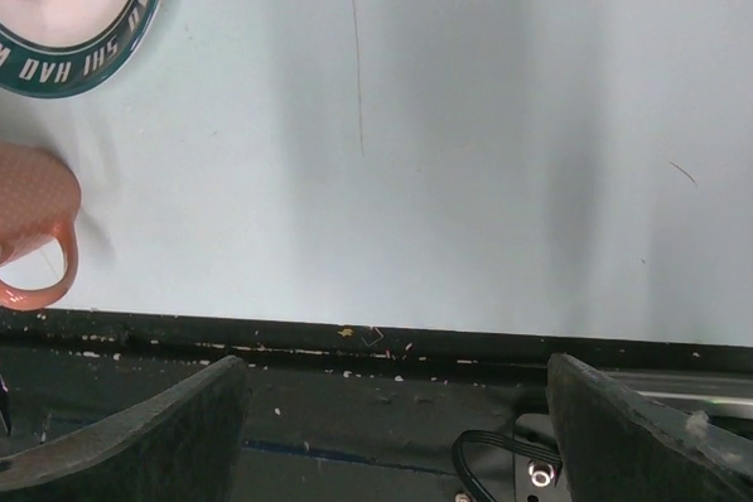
**Question:** To keep the part of the plate seen at (47, 47) in the shot while discarding one half, left or right, which half goes?
**Answer:** right

**Question:** Which side edge of the image, left or right, would the plate seen at (47, 47) reach if pushed sideways along the longest route out?
**Answer:** right

